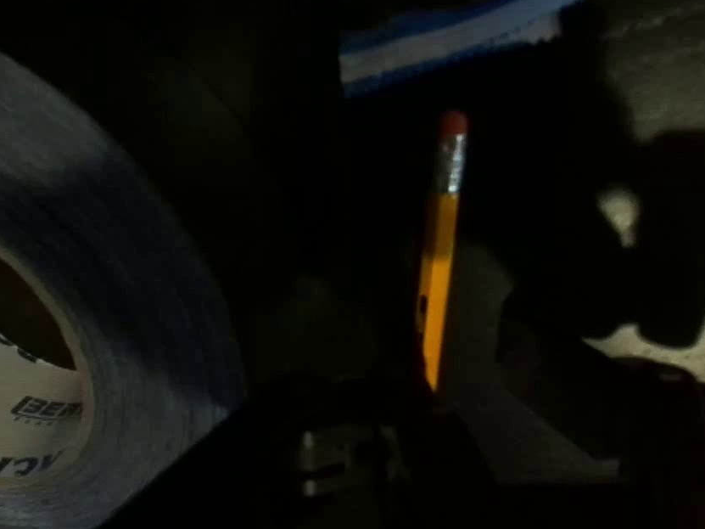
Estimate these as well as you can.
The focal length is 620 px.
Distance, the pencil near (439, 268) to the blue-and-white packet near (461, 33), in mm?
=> 56 millimeters
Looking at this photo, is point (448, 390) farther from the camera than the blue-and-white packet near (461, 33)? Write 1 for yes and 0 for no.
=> 1
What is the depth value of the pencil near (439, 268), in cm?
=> 15 centimeters
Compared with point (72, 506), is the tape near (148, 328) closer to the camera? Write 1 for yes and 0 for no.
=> 1
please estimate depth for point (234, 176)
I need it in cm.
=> 16 centimeters
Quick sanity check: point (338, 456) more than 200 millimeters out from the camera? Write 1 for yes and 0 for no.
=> 0
